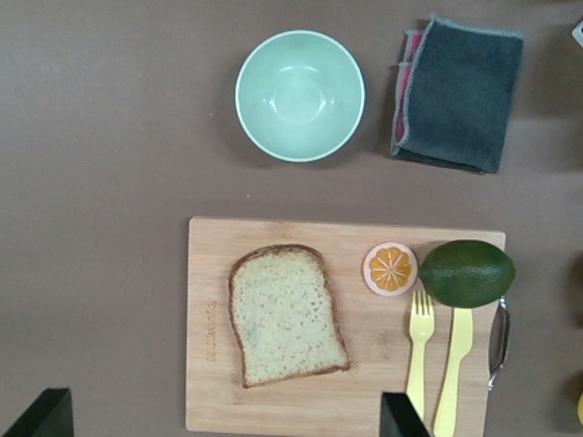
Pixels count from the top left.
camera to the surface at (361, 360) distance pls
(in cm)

56.5

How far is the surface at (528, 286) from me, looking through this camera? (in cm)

57.3

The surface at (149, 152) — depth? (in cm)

54.0

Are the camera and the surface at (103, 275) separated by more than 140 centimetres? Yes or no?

No

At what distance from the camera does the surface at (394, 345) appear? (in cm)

56.3

